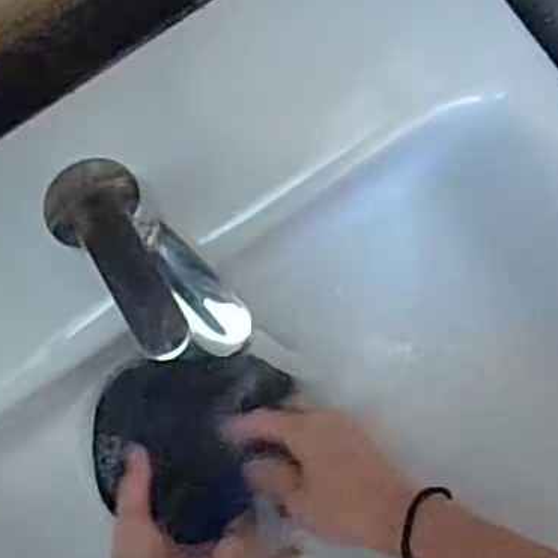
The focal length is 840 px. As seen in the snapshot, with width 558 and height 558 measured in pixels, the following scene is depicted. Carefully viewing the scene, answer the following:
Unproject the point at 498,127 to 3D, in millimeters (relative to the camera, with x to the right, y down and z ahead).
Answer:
(146, -101, 542)

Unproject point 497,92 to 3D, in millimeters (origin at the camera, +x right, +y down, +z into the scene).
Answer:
(142, -121, 530)

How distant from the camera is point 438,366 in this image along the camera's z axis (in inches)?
23.74

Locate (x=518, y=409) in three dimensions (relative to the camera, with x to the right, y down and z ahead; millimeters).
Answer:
(166, 91, 578)

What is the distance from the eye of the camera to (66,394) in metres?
0.60

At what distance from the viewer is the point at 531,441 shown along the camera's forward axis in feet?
1.88

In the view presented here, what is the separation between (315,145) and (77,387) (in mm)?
236

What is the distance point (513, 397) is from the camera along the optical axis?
0.58 metres

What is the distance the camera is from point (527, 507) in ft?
1.89

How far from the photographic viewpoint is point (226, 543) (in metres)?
0.57

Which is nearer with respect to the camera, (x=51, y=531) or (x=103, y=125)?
(x=103, y=125)

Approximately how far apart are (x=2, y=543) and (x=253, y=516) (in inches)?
6.38

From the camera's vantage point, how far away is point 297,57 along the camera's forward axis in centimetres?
54.0

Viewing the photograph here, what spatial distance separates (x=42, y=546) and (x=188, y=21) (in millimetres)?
359

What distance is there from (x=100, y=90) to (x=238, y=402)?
226 mm

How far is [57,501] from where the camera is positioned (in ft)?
1.96

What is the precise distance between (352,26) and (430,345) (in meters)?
0.23

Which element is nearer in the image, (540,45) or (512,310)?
(540,45)

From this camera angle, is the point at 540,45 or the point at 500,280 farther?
the point at 500,280

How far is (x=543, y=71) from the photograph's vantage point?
0.51 meters

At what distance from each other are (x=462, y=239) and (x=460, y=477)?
169 millimetres
